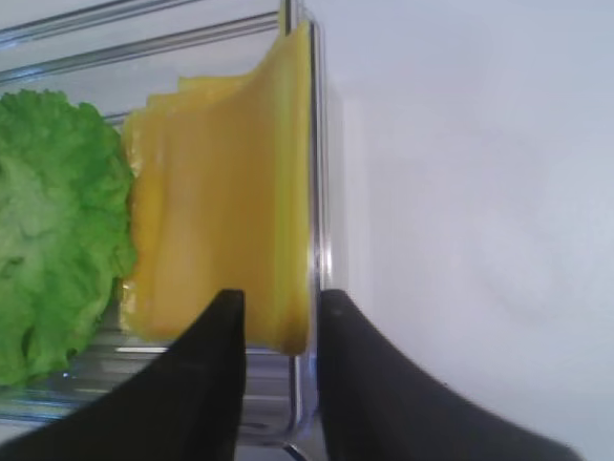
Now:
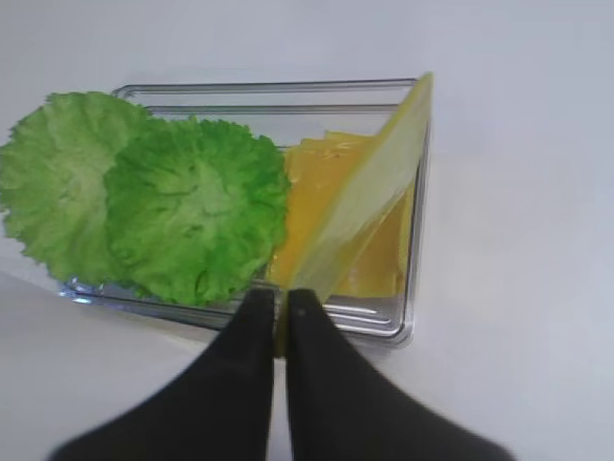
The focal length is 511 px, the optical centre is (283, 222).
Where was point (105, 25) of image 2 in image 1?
out of view
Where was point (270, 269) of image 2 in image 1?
[125, 308]
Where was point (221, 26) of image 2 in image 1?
out of view
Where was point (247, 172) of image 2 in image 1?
[73, 164]
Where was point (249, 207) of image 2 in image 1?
[81, 218]
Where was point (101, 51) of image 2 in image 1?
out of view
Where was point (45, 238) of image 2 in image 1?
out of view
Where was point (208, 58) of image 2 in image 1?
[32, 2]
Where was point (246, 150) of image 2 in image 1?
[66, 131]
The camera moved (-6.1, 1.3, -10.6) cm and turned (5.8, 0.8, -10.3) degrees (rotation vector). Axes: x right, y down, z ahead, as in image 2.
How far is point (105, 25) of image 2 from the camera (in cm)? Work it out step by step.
Same point in image 1: out of view, so can't triangulate
Depth by eye ~ 44.1 cm
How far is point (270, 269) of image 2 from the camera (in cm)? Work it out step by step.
Same point in image 1: (125, 308)
Lens distortion: small
With the camera's turn undone = (125, 308) rotated by (-5.8, -0.8, 10.3) degrees = (96, 331)
Disparity in x = 96 - 270 = -174 px
Pixels from centre = 96 - 283 = -187 px
Depth = (focal length * move right - pixels from centre * move ahead) / disparity = (511 * (-6.1) - (-187) * (-10.6)) / (-174) = (-3117.1 - 1982.2) / (-174) = -5099.3 / (-174) = 29.3 cm
